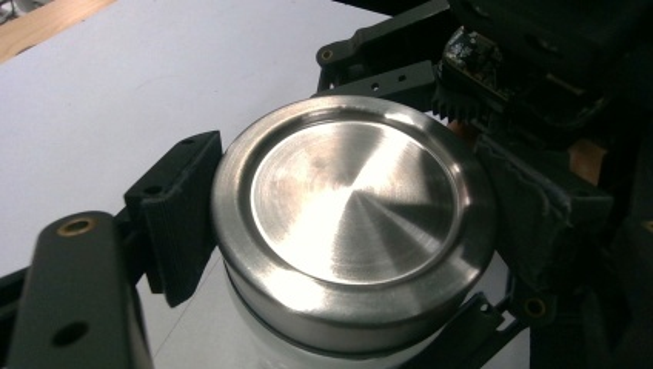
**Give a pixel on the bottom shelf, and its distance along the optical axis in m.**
bottom shelf not visible

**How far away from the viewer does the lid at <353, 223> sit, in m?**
0.081 meters

